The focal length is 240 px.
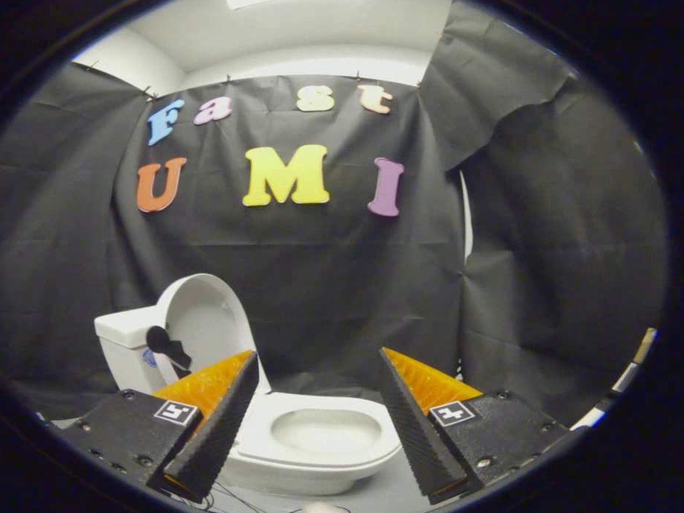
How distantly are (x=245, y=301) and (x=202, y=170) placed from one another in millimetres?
800

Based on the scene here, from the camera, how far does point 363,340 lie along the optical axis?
108.9cm

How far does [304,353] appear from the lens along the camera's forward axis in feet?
3.551

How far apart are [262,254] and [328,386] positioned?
857 mm

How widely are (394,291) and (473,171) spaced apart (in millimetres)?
703

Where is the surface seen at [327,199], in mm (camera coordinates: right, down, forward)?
(-62, -291, 1018)

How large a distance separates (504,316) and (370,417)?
1.885ft

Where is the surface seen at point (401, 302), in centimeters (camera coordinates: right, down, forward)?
(28.3, 24.3, 107.2)

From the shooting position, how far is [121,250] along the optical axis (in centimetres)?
88.5

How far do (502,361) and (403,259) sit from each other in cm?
67.7

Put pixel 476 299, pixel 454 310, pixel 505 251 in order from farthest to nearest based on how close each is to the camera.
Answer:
1. pixel 454 310
2. pixel 476 299
3. pixel 505 251

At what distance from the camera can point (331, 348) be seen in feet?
3.570

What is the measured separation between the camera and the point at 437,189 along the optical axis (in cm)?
97.6

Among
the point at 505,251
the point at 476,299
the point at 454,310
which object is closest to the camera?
the point at 505,251

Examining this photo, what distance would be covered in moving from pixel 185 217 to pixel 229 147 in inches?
18.37

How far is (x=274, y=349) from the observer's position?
1.073 meters

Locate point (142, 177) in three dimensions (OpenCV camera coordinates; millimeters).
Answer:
(-1118, -538, 906)

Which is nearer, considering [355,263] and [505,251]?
[505,251]

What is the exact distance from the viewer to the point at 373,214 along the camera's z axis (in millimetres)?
1046

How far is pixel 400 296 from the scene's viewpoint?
107.3 cm

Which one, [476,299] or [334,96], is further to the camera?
[334,96]

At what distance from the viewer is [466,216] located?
0.913 metres

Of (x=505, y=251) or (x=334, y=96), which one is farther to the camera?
(x=334, y=96)
